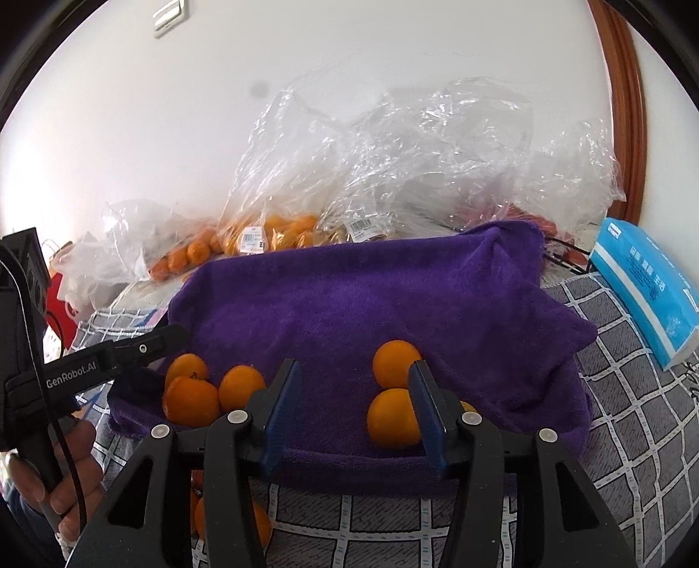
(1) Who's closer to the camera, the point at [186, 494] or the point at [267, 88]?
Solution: point at [186, 494]
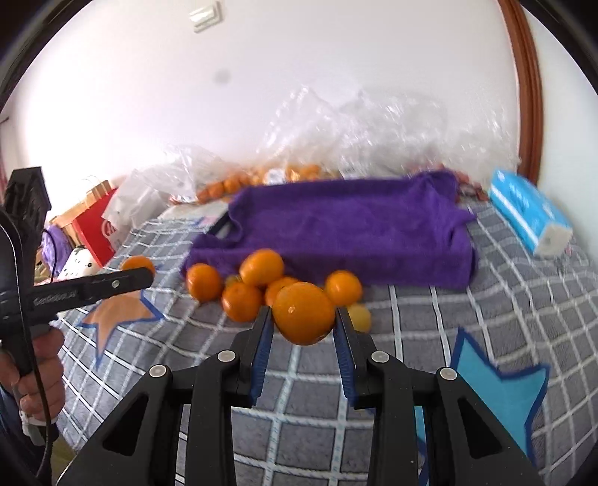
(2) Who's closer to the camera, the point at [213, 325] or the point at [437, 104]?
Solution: point at [213, 325]
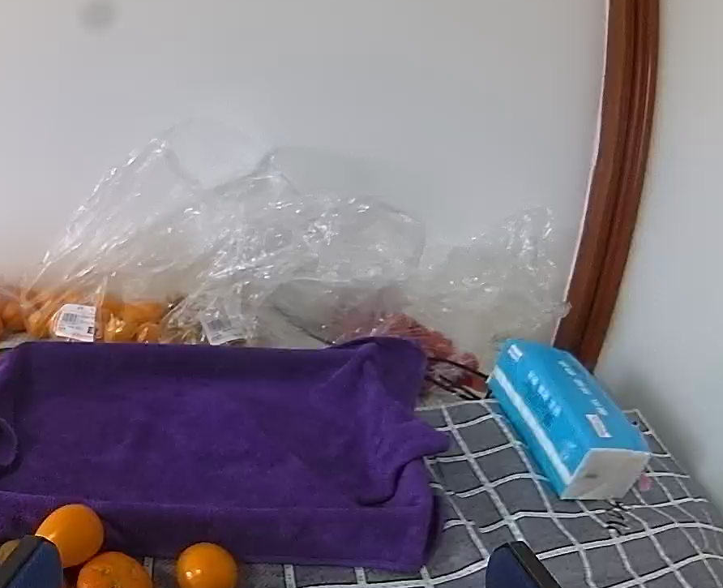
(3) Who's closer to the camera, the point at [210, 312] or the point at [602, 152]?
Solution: point at [210, 312]
